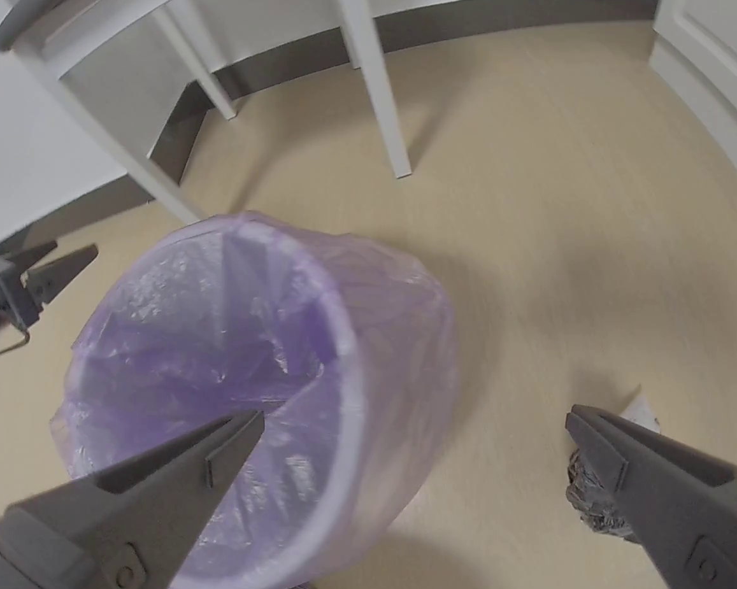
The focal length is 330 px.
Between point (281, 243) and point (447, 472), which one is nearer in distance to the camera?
point (281, 243)

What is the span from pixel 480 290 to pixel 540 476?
22.7 cm

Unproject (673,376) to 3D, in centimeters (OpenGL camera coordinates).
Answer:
(35.3, -11.0, -29.0)

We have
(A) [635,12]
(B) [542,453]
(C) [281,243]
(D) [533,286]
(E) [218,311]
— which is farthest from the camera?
(A) [635,12]

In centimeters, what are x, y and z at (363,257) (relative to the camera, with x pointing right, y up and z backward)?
(-0.3, 2.4, -21.4)

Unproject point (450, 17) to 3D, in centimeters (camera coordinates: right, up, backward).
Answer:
(16.9, 61.1, -56.2)

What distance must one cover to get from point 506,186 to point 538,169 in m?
0.063

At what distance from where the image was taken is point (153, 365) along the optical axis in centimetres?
25.1

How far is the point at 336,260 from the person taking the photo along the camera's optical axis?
19.7cm

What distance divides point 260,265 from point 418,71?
607 millimetres

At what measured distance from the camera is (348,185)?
0.517 m

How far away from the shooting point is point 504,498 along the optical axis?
0.307 m

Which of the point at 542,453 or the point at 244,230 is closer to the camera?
the point at 244,230

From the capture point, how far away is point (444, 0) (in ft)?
1.737

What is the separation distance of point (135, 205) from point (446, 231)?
695 mm

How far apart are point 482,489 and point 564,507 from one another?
0.299 feet

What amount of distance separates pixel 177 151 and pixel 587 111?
84.5 cm

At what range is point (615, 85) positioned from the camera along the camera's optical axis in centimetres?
45.0

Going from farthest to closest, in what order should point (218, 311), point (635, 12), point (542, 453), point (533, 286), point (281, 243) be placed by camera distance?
1. point (635, 12)
2. point (533, 286)
3. point (542, 453)
4. point (218, 311)
5. point (281, 243)

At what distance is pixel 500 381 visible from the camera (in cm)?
35.5

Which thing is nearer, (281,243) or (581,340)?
(281,243)

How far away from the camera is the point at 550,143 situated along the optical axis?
1.458 feet

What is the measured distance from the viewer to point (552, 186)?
1.374 feet
